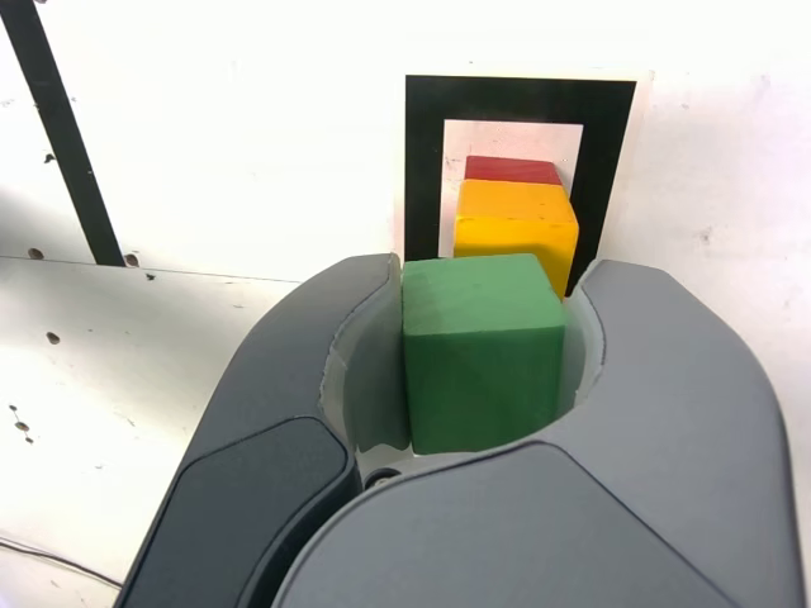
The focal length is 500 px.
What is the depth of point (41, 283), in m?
0.312
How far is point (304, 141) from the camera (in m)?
0.239
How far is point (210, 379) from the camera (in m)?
0.335
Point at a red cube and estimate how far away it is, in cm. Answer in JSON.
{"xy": [512, 167], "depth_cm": 21.7}
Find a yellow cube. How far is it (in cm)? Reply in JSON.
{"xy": [515, 236], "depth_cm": 16.3}
